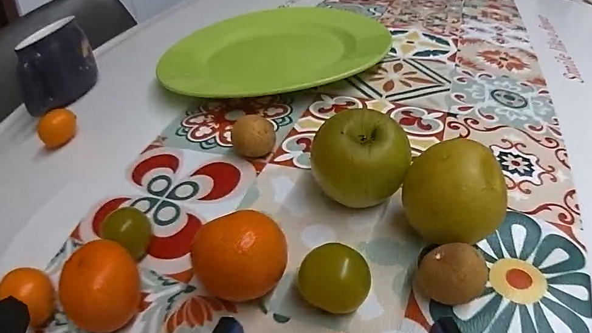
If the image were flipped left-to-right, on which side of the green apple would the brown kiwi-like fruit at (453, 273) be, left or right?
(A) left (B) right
(A)

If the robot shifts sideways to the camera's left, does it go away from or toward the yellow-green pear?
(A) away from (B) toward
(A)

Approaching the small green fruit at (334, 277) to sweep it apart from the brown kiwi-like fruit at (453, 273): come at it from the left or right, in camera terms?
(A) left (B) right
(B)

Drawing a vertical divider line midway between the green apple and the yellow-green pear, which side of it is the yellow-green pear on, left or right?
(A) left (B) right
(B)

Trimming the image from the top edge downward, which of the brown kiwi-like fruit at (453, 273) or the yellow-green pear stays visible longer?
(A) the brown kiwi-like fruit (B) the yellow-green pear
(A)

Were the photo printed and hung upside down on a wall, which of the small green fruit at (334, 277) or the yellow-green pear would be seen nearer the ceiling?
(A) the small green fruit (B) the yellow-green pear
(A)

